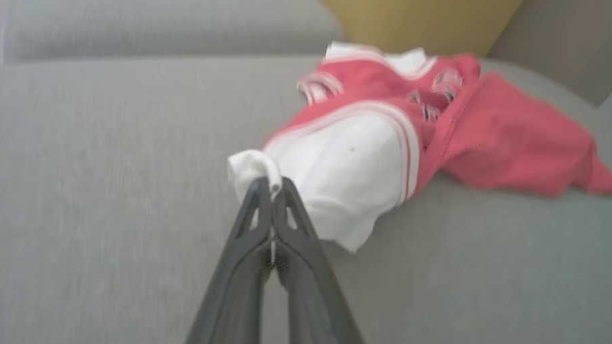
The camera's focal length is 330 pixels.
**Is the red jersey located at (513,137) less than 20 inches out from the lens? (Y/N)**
Y

